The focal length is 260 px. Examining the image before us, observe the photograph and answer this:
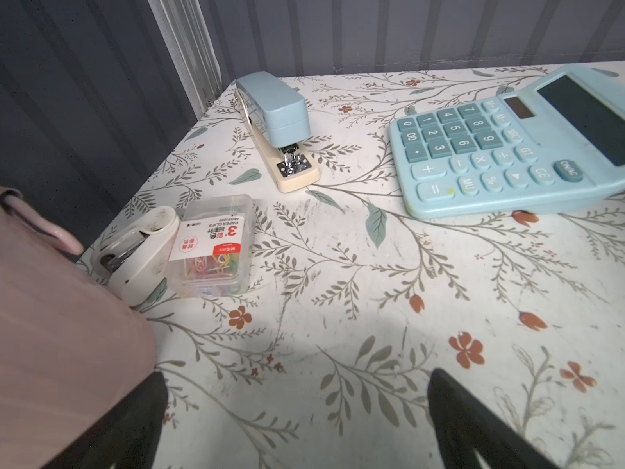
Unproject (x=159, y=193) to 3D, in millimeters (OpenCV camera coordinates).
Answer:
(-152, -38, 250)

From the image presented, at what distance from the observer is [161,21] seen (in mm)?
338

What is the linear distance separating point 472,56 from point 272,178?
0.297 m

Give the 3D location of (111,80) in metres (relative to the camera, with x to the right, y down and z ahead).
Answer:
(-0.229, -0.164, 0.283)

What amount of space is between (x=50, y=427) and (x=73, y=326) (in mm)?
36

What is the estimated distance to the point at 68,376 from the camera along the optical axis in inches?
3.92

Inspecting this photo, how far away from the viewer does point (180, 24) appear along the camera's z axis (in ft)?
1.159

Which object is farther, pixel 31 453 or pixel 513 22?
pixel 513 22

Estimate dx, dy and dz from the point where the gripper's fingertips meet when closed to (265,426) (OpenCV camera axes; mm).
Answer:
(-17, 38, 33)

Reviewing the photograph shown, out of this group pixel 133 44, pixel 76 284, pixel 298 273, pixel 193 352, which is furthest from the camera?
pixel 133 44

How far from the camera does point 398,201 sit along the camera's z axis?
0.211m

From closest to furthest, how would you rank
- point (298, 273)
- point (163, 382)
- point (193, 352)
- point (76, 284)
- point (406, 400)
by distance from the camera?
1. point (163, 382)
2. point (76, 284)
3. point (406, 400)
4. point (193, 352)
5. point (298, 273)

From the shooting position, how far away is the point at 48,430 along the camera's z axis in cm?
9.6

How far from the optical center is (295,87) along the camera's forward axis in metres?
0.360

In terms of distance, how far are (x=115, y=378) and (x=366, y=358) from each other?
126 mm

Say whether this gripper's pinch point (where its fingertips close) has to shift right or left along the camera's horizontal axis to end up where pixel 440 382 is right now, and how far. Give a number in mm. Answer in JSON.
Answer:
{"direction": "right", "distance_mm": 49}

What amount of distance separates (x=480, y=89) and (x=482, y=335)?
268 mm

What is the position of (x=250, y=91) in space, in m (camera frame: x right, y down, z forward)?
(-0.055, -0.118, 0.229)

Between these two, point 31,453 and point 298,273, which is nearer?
point 31,453

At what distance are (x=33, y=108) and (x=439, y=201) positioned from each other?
346mm

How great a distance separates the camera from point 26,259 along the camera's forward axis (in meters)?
0.090

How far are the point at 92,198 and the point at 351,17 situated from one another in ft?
1.201

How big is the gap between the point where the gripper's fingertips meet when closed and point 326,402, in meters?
0.049

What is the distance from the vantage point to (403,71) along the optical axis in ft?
1.146

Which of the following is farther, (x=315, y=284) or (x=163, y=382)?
(x=315, y=284)

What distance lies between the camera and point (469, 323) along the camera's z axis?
5.93 inches

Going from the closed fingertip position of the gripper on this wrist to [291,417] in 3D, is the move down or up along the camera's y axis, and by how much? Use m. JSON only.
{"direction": "down", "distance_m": 0.034}
